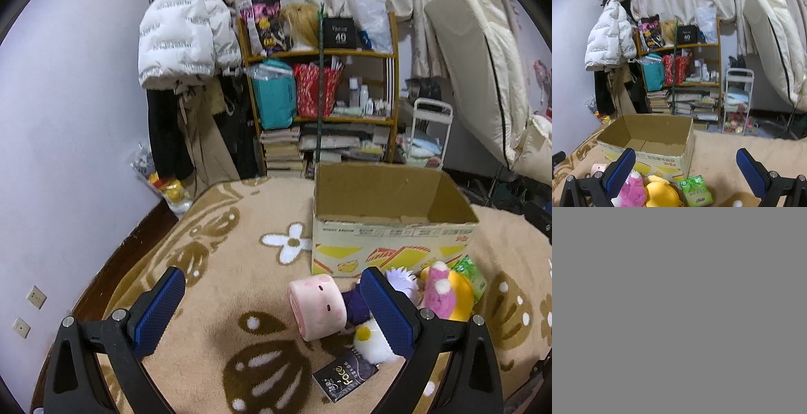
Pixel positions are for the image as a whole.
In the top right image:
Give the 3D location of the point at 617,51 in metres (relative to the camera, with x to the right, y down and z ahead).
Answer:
(-0.464, -0.397, 0.754)

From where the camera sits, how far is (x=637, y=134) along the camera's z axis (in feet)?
1.301

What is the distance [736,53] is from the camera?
98.7 centimetres

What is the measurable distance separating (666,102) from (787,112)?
4.596 feet

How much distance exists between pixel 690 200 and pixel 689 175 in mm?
90

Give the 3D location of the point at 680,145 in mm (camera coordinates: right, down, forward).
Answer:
(3, 135, 368)

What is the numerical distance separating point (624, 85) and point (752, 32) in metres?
1.244

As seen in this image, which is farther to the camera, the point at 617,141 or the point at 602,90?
the point at 602,90

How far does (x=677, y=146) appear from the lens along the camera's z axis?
0.366 metres

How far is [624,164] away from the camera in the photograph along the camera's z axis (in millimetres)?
80

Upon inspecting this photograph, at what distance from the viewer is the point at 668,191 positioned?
187 millimetres

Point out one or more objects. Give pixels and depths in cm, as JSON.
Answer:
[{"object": "empty cardboard box", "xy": [652, 141], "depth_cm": 39.6}, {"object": "wooden shelf", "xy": [699, 84], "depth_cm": 95.2}, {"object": "white trolley", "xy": [738, 100], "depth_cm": 78.0}, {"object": "green tissue pack", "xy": [696, 192], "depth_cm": 19.6}, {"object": "pink fluffy plush", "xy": [634, 199], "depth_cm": 15.2}, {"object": "leaning mattress", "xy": [774, 40], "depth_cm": 39.3}]

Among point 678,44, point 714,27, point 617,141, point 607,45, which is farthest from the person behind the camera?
point 678,44

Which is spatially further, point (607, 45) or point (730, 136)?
point (607, 45)

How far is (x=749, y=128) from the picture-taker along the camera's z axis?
988mm

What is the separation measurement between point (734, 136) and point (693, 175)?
0.217 metres

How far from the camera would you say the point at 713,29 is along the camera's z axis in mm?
752

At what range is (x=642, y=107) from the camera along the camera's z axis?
4.099 feet
